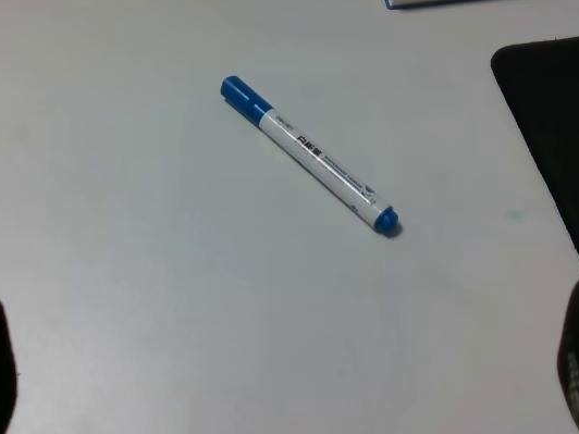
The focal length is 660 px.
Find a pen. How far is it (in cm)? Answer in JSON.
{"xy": [310, 152], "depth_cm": 38.4}
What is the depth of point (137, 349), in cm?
33.5
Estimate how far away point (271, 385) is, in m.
0.327
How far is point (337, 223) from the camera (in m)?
0.377
